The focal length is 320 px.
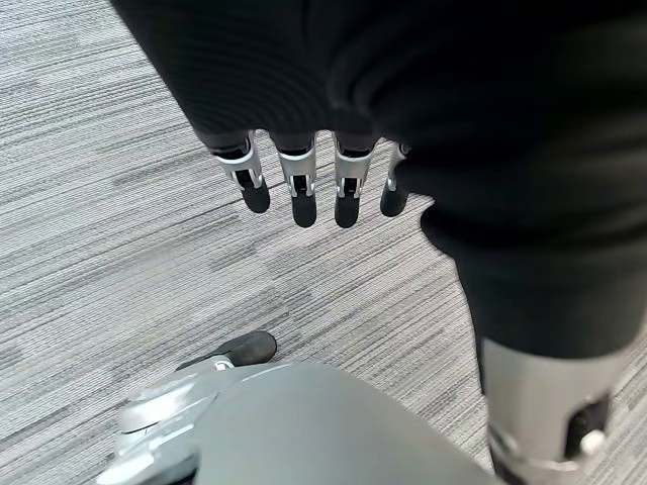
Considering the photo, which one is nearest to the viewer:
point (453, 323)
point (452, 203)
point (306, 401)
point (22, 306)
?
point (452, 203)

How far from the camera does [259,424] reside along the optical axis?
0.358 ft

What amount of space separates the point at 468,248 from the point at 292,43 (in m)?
0.049

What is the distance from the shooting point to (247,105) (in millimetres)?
79

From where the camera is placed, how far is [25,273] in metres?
0.496

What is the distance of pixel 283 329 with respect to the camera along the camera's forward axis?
56.6cm

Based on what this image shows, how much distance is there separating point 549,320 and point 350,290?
545 millimetres

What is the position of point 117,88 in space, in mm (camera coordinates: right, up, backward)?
(-374, 304, -558)

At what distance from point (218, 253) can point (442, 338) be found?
466mm

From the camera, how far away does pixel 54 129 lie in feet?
1.740

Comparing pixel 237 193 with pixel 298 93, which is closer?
pixel 298 93

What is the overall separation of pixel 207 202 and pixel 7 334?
36.0 centimetres

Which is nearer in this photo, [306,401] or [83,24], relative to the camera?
[306,401]

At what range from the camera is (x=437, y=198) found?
6.4 centimetres

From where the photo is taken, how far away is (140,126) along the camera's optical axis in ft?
1.835

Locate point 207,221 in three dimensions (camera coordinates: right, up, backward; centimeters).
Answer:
(-21.8, 7.0, -56.5)

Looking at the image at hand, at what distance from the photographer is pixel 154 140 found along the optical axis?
562 mm

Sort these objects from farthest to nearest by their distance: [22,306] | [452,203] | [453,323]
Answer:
[453,323]
[22,306]
[452,203]

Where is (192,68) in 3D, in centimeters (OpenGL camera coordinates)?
(-2.9, 4.1, -6.8)

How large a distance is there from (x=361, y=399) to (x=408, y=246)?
1.811ft

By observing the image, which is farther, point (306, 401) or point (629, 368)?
point (629, 368)

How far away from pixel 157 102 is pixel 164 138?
0.225ft

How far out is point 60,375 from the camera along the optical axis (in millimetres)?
488
